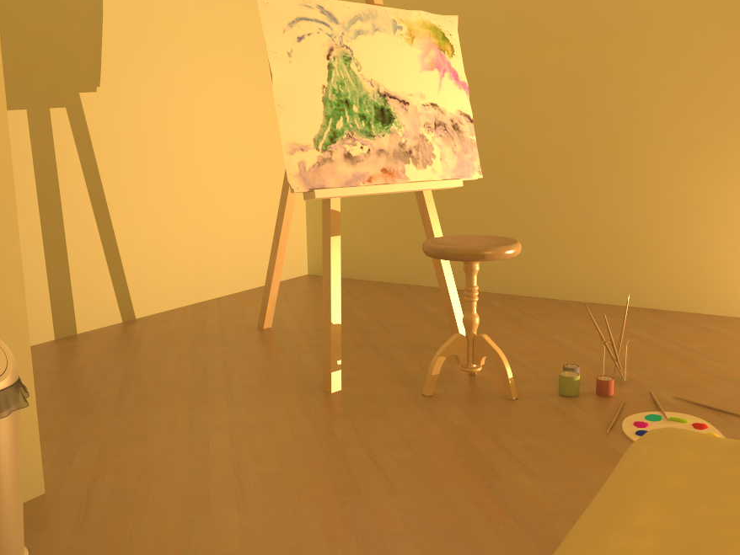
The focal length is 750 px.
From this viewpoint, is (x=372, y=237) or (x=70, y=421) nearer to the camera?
(x=70, y=421)

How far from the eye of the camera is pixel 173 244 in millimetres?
4139

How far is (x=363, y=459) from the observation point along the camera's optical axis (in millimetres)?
2166

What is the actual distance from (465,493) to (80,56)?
9.19ft

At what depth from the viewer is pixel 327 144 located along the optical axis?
107 inches

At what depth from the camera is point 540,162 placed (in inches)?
165

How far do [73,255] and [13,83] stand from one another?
831 mm

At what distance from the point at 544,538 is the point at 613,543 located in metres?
0.88

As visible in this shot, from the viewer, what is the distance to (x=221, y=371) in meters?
3.02

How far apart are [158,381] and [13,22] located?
173 centimetres

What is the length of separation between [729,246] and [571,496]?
7.66 feet

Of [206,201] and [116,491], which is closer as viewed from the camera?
[116,491]

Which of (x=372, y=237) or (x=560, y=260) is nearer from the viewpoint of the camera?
(x=560, y=260)

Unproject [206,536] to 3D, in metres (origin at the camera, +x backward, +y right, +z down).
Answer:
(-1.75, -0.38, 0.61)

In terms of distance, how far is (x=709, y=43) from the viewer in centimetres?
364

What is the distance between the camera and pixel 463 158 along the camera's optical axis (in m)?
3.22

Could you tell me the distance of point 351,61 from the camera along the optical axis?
2847 millimetres

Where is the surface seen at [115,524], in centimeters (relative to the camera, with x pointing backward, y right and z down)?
(-182, -62, 60)

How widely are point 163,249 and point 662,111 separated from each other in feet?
8.92

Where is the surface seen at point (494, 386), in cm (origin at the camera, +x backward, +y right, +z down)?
(-279, 46, 40)

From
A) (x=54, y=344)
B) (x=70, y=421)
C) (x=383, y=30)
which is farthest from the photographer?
(x=54, y=344)

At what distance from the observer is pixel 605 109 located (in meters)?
3.96

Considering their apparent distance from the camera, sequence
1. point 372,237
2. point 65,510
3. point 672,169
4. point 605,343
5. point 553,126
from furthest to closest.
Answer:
1. point 372,237
2. point 553,126
3. point 672,169
4. point 605,343
5. point 65,510
